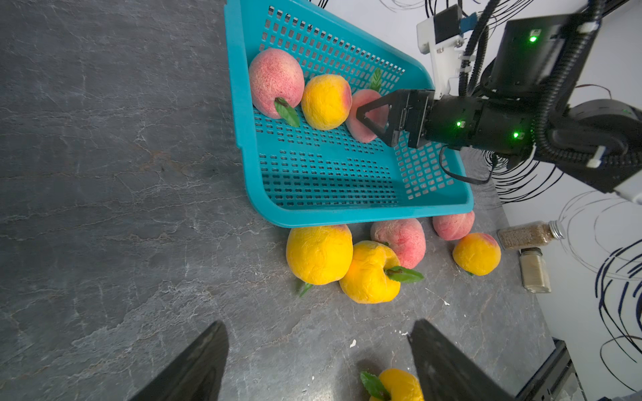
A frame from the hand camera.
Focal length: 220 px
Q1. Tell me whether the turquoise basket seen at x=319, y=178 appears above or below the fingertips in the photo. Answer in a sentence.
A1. The turquoise basket seen at x=319, y=178 appears above the fingertips in the photo.

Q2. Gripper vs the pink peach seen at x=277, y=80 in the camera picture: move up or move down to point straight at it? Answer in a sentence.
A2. To point straight at the pink peach seen at x=277, y=80, the robot's hand shifts in its camera picture up.

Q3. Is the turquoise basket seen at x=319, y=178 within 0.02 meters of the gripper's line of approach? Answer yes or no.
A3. no

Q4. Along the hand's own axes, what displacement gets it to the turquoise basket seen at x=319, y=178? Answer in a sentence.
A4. Using the gripper's own axes, the move from the fingertips to the turquoise basket seen at x=319, y=178 is 0.002 meters right, 0.034 meters down and 0.253 meters forward.

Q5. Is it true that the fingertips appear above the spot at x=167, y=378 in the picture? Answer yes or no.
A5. Yes.

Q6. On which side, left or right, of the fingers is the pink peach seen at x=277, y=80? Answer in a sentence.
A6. To reach the pink peach seen at x=277, y=80, the hand has to go left.

